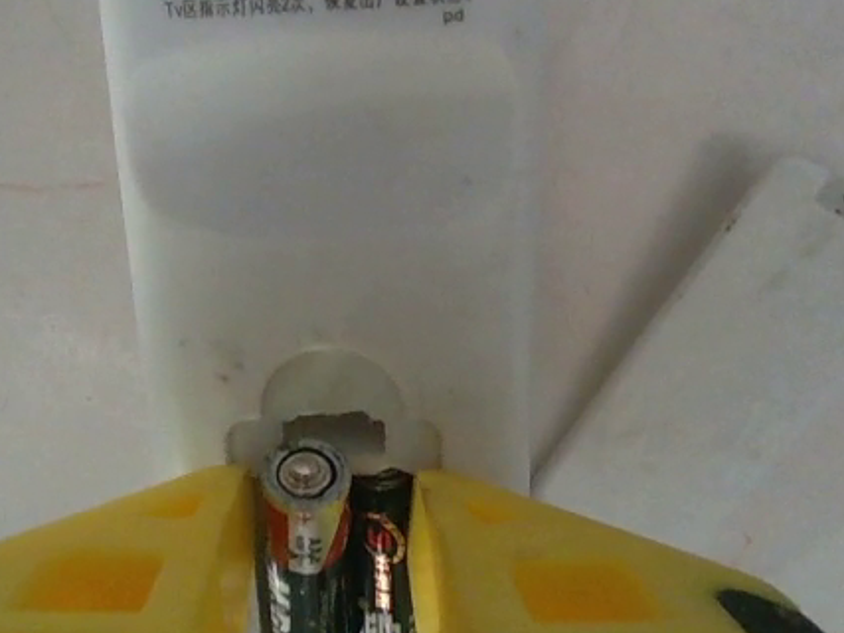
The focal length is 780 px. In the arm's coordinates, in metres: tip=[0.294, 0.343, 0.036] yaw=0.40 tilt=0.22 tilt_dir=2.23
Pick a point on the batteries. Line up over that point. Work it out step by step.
Batteries: at (335, 594)
Spot straight below the gripper: (333, 505)
Gap right in the image ≈ 0.001 m
Gap up in the image ≈ -0.008 m
Image right, in the arm's axes = (cos(yaw), sin(yaw)) = (cos(0.40), sin(0.40)) = (0.921, 0.389)
Image up, in the arm's axes = (-sin(yaw), cos(yaw)) = (-0.389, 0.921)
Move = gap right × image right + gap up × image up = 0.001 × (0.921, 0.389) + (-0.008) × (-0.389, 0.921) = (0.004, -0.007) m
Target = tip + move = (0.294, 0.343) + (0.004, -0.007) = (0.298, 0.336) m
Distance to move = √(0.004² + (-0.007)²) = 0.008 m
Lined up before the move (within 0.02 m)? 0.008 < 0.02, so yes
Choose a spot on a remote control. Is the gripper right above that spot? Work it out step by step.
Remote control: at (323, 149)
Spot straight below the gripper: (333, 505)
Gap right in the image ≈ -0.001 m
Gap up in the image ≈ 0.044 m
Image right, in the arm's axes = (cos(yaw), sin(yaw)) = (cos(0.40), sin(0.40)) = (0.921, 0.389)
Image up, in the arm's axes = (-sin(yaw), cos(yaw)) = (-0.389, 0.921)
Move = gap right × image right + gap up × image up = -0.001 × (0.921, 0.389) + 0.044 × (-0.389, 0.921) = (-0.018, 0.040) m
Target = tip + move = (0.294, 0.343) + (-0.018, 0.040) = (0.276, 0.383) m
Distance to move = √((-0.018)² + 0.040²) = 0.044 m
Lined up (within 0.02 m)? 0.044 ≥ 0.02, so no
